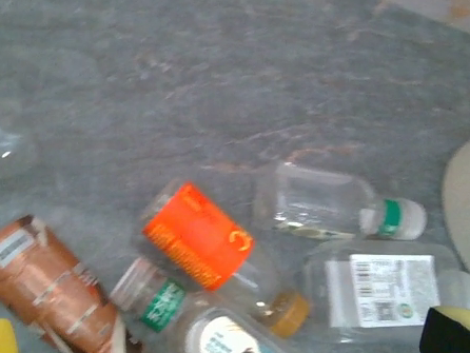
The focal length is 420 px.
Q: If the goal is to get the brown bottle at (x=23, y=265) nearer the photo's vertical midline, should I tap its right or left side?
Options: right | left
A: left
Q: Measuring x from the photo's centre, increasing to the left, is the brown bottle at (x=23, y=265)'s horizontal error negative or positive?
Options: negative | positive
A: positive
